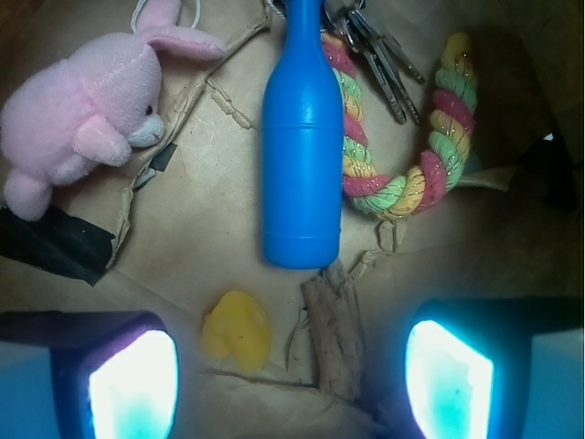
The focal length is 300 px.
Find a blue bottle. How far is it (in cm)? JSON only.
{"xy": [303, 104], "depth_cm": 10.8}
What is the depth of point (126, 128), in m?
0.106
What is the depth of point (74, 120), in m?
0.093
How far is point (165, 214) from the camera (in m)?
0.136
